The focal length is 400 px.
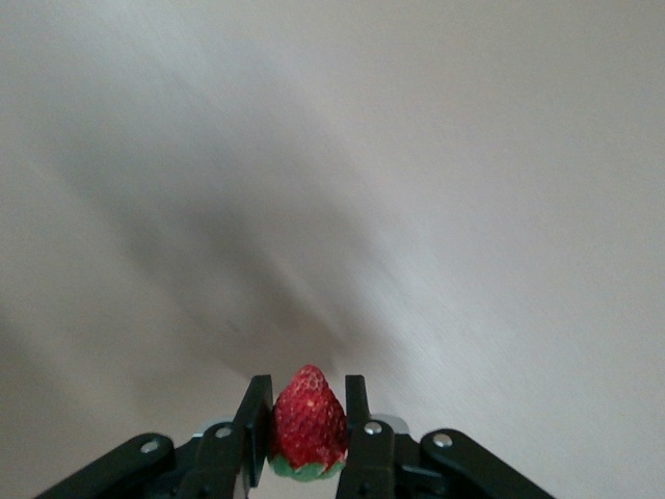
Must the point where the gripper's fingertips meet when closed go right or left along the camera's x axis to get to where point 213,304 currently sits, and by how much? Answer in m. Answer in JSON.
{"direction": "left", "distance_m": 0.046}

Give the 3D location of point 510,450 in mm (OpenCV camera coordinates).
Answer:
(84, 95, 191)

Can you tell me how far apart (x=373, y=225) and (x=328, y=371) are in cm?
7.2

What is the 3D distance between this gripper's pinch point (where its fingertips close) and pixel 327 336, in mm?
33

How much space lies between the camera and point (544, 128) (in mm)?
191

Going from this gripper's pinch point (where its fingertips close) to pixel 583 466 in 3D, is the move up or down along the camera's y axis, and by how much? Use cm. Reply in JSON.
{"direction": "down", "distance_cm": 4.4}

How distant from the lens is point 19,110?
183 millimetres

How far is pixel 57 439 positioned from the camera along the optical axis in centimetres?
18.5

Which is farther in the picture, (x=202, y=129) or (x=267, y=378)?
(x=202, y=129)

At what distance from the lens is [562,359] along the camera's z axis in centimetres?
19.1

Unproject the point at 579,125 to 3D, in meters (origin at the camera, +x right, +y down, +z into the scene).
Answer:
(0.117, -0.060, 0.191)

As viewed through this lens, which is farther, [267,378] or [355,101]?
[355,101]

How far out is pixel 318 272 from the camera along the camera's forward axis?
0.188 meters

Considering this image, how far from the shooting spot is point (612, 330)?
19.2 centimetres

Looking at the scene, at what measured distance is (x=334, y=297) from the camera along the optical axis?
0.188 m

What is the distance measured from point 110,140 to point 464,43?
17.2cm

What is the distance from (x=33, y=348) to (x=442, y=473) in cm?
18.7

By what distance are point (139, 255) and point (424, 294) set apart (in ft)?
0.440

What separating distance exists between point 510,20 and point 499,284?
0.413 ft

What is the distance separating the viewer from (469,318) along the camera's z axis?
0.190 m

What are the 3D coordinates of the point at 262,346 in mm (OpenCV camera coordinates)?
(-34, 45, 188)

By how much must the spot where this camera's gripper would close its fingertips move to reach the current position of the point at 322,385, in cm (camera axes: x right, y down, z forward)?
(0.6, -1.2, -2.2)

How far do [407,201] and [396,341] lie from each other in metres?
0.066

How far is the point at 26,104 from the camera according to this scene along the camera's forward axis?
0.183m
